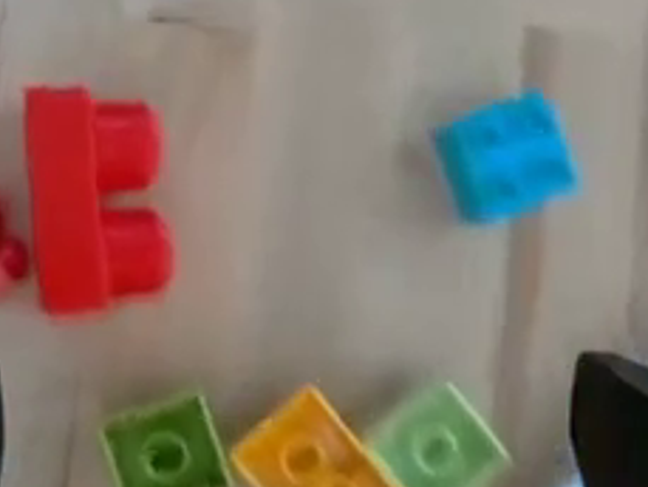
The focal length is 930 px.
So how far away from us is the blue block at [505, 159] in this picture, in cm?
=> In camera coordinates, the blue block at [505, 159] has a depth of 27.8 cm.
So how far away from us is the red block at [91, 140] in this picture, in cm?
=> In camera coordinates, the red block at [91, 140] has a depth of 25.6 cm.
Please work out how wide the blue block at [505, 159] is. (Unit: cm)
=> The width across the blue block at [505, 159] works out to 3.6 cm.
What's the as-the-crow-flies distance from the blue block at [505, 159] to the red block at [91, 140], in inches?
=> Measured in 3D, the distance from the blue block at [505, 159] to the red block at [91, 140] is 4.8 in.
